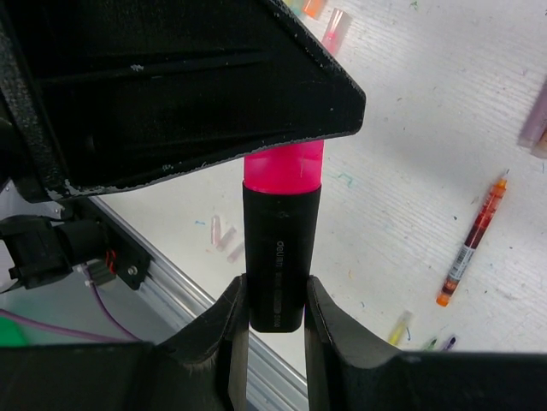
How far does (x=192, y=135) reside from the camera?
82 mm

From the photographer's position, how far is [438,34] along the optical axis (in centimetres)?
25.2

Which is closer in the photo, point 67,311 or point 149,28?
point 149,28

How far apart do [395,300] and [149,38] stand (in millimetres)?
306

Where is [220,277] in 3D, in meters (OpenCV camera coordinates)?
(-0.074, 0.083, 0.420)

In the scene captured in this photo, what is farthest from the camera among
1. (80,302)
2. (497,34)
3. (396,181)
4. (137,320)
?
(80,302)

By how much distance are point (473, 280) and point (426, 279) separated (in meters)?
0.037

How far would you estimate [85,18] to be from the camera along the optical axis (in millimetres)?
65

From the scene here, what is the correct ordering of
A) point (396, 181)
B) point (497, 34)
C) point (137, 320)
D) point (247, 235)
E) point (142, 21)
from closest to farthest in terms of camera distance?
point (142, 21), point (247, 235), point (497, 34), point (396, 181), point (137, 320)

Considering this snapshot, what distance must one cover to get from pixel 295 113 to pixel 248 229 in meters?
0.048

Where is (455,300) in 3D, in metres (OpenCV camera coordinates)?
(0.151, 0.078, 0.288)

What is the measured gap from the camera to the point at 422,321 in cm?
30.6

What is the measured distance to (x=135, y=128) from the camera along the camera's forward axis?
7.6 cm

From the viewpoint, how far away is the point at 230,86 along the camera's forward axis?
8.0 centimetres

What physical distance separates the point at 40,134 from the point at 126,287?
520 mm

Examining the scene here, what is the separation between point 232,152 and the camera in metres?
0.087

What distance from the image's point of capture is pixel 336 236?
1.085ft

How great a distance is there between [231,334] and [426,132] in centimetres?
25.0

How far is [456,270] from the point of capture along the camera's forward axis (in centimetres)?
27.4

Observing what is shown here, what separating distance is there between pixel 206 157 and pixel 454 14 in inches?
10.03

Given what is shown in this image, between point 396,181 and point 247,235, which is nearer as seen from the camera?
point 247,235

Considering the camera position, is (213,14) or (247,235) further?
(247,235)

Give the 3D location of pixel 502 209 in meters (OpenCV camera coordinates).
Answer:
(0.171, -0.001, 0.256)
